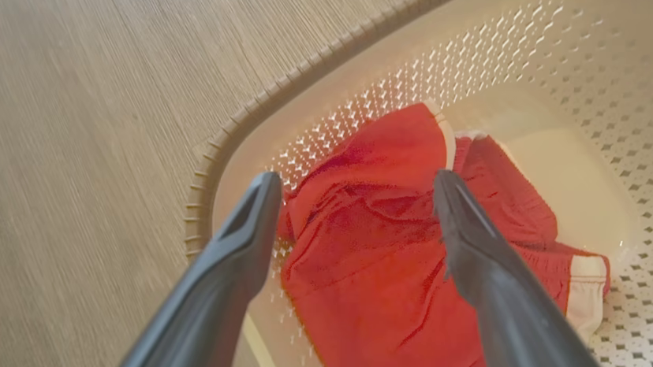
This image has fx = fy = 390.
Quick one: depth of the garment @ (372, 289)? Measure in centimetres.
About 28.7 cm.

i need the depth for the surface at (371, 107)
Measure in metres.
About 0.233 m.

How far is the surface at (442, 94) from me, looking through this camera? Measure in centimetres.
About 26.9 cm.

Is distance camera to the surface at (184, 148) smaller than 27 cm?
Nope.

